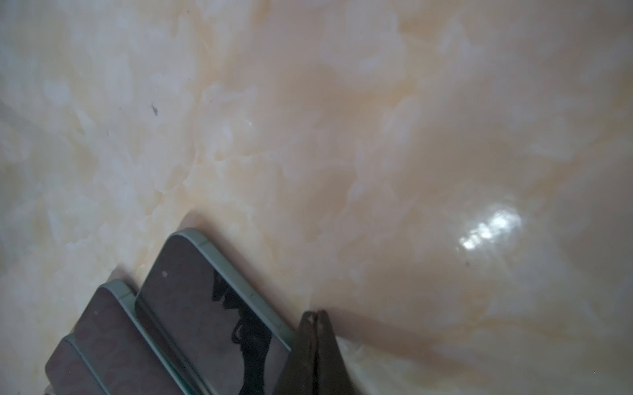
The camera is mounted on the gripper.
The picture puts the surface at (x=253, y=113) at a depth of ninety millimetres.
The distance from the camera to the surface at (x=414, y=261) is seventy-nine millimetres.
Measured from the camera, the surface at (x=531, y=252) is sixty-seven millimetres away.
